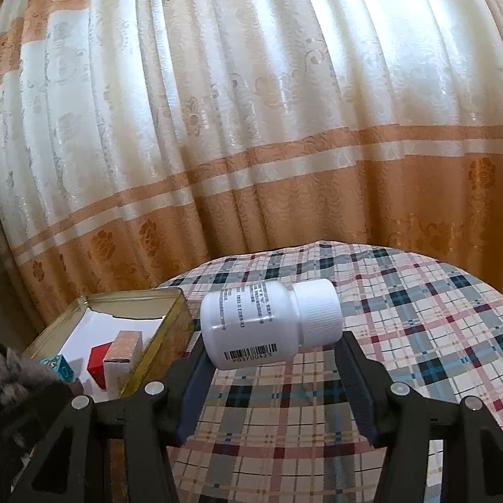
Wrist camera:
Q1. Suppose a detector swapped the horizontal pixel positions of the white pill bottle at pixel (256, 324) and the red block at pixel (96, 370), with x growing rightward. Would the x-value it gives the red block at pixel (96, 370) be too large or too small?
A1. too large

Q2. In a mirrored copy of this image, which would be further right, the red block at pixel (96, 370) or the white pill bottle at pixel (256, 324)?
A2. the red block

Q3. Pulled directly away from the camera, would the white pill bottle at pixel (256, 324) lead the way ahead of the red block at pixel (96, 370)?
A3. no

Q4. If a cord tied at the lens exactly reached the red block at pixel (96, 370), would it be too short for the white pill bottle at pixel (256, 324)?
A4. no

